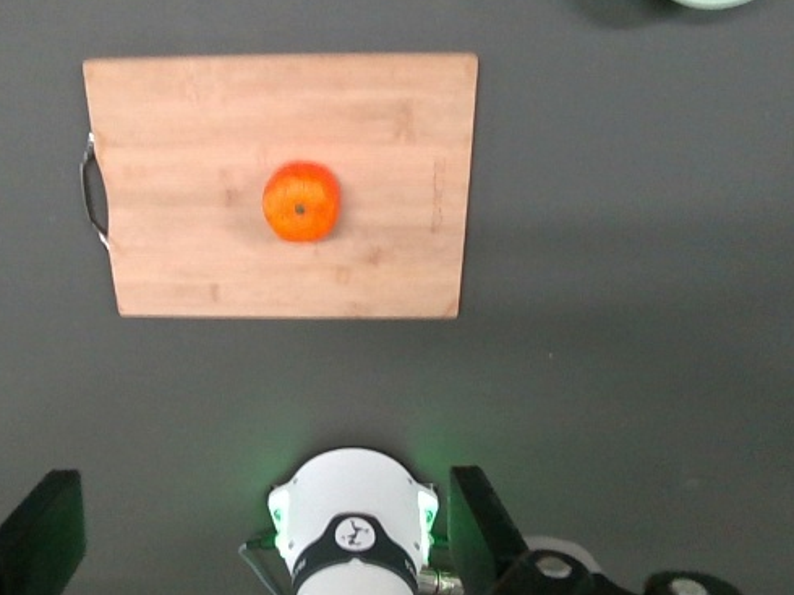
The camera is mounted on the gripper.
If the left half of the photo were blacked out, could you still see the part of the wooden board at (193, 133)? no
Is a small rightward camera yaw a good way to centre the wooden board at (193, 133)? no
